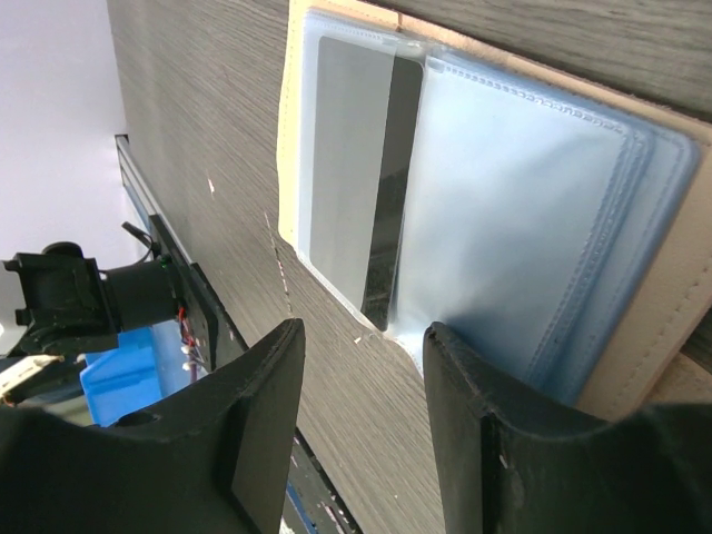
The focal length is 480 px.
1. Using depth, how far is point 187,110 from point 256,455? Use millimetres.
~315 millimetres
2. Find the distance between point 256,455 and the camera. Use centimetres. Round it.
~9 centimetres
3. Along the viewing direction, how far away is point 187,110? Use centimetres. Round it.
~35 centimetres
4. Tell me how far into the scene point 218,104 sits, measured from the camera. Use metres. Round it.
~0.29 metres
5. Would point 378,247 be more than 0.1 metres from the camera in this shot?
yes
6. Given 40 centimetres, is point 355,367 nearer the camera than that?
yes
